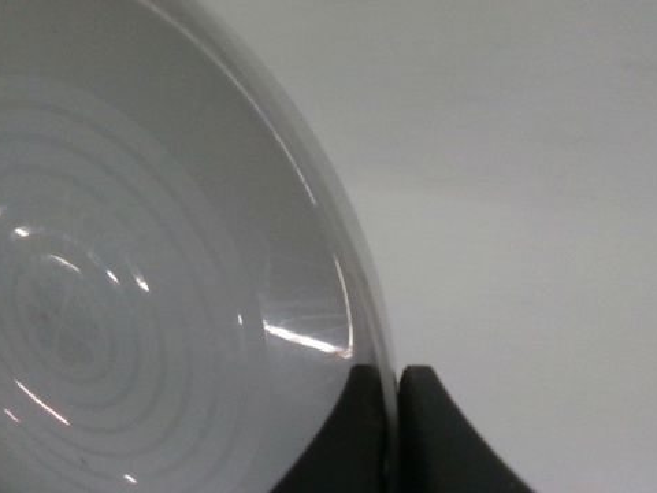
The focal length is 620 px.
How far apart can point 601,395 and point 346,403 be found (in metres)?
0.186

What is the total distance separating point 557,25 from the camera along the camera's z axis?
244 millimetres

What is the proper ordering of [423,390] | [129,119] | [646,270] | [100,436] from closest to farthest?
1. [423,390]
2. [129,119]
3. [100,436]
4. [646,270]

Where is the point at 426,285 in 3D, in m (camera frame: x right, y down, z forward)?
(0.042, 0.017, 0.266)

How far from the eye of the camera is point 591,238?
0.805 ft

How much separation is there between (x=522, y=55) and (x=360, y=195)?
8.7 centimetres

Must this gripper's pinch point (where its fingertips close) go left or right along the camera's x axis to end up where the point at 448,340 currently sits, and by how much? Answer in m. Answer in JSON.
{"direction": "right", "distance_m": 0.040}

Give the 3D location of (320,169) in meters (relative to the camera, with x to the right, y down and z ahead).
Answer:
(-0.003, -0.034, 0.274)

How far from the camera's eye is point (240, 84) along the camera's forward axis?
0.879 feet

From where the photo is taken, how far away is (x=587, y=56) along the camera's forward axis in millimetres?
242

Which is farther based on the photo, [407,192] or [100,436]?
[407,192]

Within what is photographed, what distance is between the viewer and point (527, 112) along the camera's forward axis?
249 millimetres

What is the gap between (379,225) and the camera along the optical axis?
0.885 ft

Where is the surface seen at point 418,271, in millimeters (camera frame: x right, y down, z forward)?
(39, 11, 266)

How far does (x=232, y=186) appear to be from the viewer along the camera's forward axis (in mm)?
173

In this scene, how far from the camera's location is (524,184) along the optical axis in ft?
0.825

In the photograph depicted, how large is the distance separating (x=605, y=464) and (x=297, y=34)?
8.73 inches

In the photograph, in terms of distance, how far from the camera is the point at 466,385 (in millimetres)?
264

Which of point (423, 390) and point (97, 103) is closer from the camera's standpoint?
point (423, 390)

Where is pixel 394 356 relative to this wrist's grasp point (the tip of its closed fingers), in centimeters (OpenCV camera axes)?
(1.8, 1.6, 15.3)

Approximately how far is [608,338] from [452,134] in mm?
104

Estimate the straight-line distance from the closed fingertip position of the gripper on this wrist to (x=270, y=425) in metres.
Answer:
0.073

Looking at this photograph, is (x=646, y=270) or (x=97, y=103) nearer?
(x=97, y=103)

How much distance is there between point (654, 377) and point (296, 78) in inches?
7.60

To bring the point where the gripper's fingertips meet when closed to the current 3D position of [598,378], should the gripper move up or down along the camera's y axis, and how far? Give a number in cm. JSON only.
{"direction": "down", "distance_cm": 2.1}

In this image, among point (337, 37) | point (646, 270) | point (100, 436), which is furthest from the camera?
point (337, 37)
